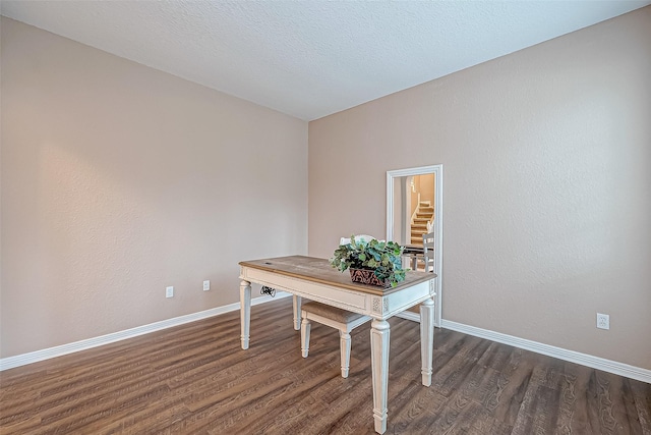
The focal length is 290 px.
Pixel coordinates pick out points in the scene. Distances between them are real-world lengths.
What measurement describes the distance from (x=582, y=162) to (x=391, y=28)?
1.94 meters

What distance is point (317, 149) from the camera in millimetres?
4602

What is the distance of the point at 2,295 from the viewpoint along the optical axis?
227 centimetres

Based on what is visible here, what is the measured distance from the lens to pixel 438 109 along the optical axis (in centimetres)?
325

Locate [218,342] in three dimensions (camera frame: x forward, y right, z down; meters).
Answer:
(2.79, -1.03, 1.20)

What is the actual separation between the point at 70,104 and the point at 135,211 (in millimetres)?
1060

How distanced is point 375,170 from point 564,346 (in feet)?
8.54

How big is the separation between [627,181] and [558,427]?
1.86m

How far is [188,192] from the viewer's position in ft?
10.9

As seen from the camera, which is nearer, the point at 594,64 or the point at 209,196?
the point at 594,64

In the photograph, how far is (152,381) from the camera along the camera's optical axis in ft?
7.04

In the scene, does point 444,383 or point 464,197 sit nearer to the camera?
point 444,383

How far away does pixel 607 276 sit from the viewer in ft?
7.59

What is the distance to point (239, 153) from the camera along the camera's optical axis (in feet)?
12.5

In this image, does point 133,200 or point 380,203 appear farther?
point 380,203

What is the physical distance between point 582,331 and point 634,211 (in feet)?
3.41

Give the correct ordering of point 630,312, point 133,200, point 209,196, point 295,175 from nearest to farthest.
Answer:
point 630,312, point 133,200, point 209,196, point 295,175

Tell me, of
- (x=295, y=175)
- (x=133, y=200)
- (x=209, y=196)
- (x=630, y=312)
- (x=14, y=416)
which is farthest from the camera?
(x=295, y=175)

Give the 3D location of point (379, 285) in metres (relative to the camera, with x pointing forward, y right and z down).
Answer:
(1.71, 0.32, 0.40)

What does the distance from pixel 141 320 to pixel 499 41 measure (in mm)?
4323

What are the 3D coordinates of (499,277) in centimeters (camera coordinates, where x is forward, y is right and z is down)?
(285, 171, 59)

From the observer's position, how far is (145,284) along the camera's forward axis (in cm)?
302

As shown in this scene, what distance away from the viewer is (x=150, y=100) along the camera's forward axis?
3035mm
